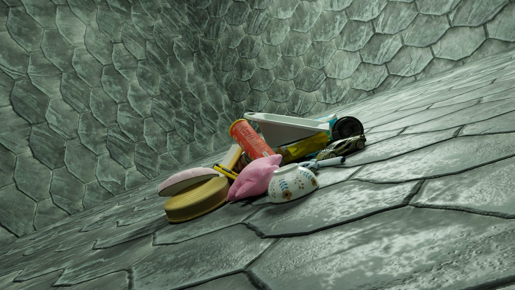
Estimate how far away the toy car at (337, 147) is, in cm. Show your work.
Edge pixels: (317, 153), (365, 141)
True size parallel to the image plane ≈ 13.7 cm
Size in pixels = √((365 - 317)² + (153 - 141)²) = 49 px
Focal length ≈ 370 px
Distance from the camera = focal length · true size / size in pixels = 370 · 13.7 / 49 = 103.4 cm
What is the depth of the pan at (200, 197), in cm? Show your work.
Edge pixels: (166, 214), (230, 186)
True size parallel to the image plane ≈ 20.7 cm
Size in pixels = √((230 - 166)² + (214 - 186)²) = 70 px
Distance from the camera = focal length · true size / size in pixels = 370 · 20.7 / 70 = 109.4 cm
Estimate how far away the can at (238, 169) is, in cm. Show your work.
Edge pixels: (251, 158), (229, 182)
True size parallel to the image plane ≈ 10.7 cm
Size in pixels = √((251 - 229)² + (182 - 158)²) = 33 px
Distance from the camera = focal length · true size / size in pixels = 370 · 10.7 / 33 = 120.0 cm
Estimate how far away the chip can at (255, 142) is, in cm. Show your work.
Edge pixels: (235, 120), (267, 156)
True size parallel to the image plane ≈ 14.6 cm
Size in pixels = √((267 - 235)² + (156 - 120)²) = 48 px
Distance from the camera = focal length · true size / size in pixels = 370 · 14.6 / 48 = 112.5 cm
